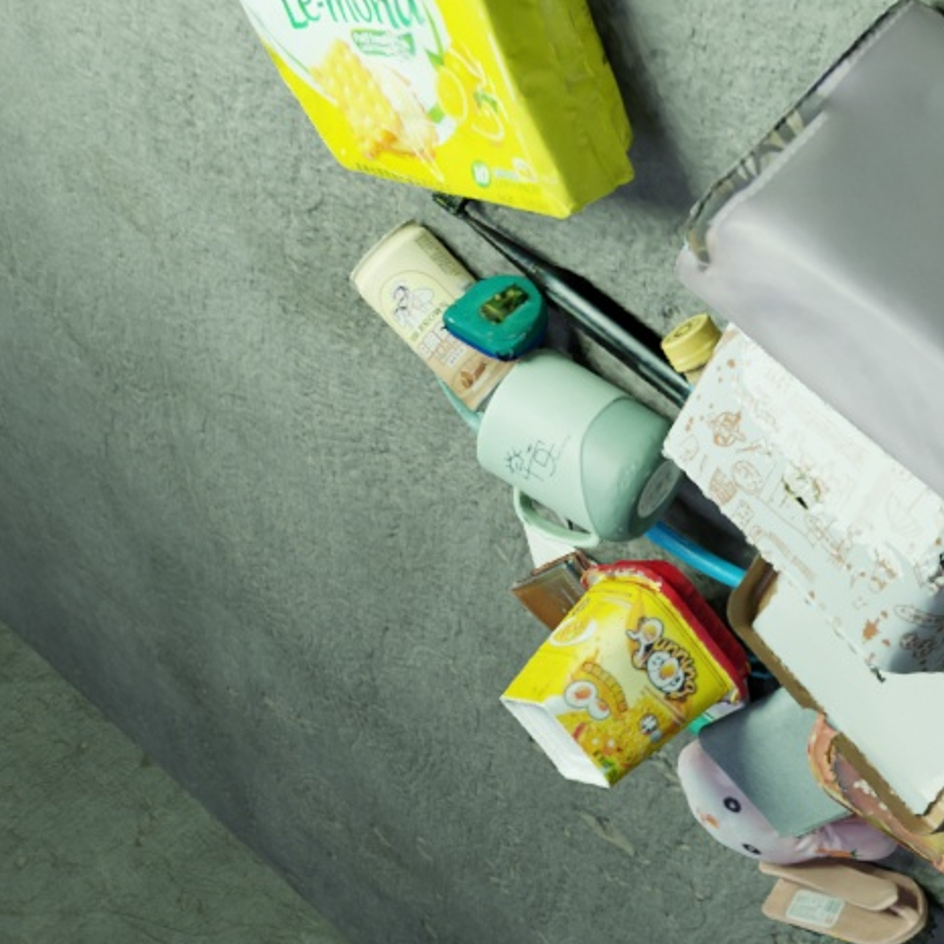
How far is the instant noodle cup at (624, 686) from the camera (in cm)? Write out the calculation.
Edges: (533, 740), (704, 598)
Physical size ~ 14.4 cm
Size in the image = sqrt((704 - 533)**2 + (740 - 598)**2) = 222 px
Focal length ~ 1860 px
Depth = focal length * physical size / size in the image = 1860 * 14.4 / 222 = 120.6 cm
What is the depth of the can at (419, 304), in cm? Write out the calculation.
Edges: (375, 244), (502, 380)
Physical size ~ 11.5 cm
Size in the image = sqrt((502 - 375)**2 + (380 - 244)**2) = 186 px
Depth = focal length * physical size / size in the image = 1860 * 11.5 / 186 = 115.0 cm
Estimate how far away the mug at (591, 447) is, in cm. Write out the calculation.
Edges: (487, 400), (665, 508)
Physical size ~ 12.6 cm
Size in the image = sqrt((665 - 487)**2 + (508 - 400)**2) = 208 px
Depth = focal length * physical size / size in the image = 1860 * 12.6 / 208 = 112.7 cm
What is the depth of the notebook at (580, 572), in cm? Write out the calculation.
Edges: (537, 530), (759, 688)
Physical size ~ 19.7 cm
Size in the image = sqrt((759 - 537)**2 + (688 - 530)**2) = 272 px
Depth = focal length * physical size / size in the image = 1860 * 19.7 / 272 = 134.7 cm
